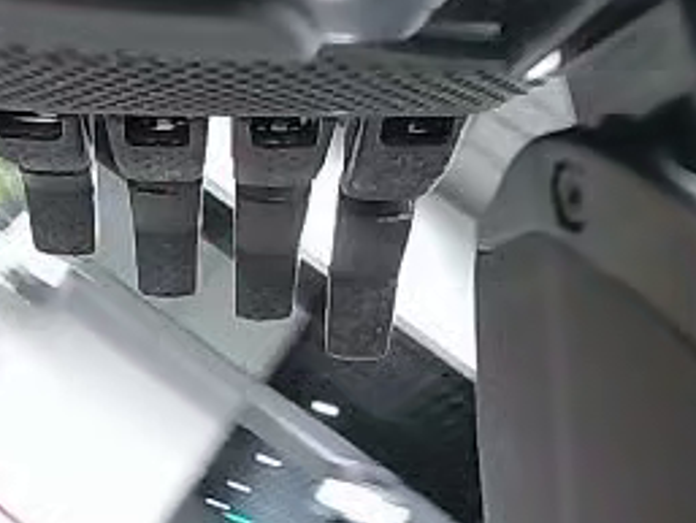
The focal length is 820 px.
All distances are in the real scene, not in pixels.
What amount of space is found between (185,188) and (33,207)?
3.2 centimetres

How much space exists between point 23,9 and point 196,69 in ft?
0.052

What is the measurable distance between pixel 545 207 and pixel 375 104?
0.72 inches

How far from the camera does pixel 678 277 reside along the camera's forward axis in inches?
2.70

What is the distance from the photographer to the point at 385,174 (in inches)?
5.18

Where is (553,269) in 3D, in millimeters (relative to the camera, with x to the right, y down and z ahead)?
(18, 1, 81)

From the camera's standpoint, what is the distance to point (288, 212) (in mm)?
147

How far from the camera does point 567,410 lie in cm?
8.3

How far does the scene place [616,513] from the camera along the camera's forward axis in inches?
3.12

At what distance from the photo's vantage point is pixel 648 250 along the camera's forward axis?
71mm

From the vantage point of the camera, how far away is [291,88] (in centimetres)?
7.7

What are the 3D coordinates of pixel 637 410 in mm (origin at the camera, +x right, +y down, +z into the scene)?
(24, 13, 74)

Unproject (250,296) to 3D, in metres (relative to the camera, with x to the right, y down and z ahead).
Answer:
(-0.020, 0.007, 0.167)

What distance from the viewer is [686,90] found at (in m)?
0.067

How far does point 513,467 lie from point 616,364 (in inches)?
0.94

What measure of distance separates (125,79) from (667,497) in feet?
0.192

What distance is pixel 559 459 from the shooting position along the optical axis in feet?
0.280
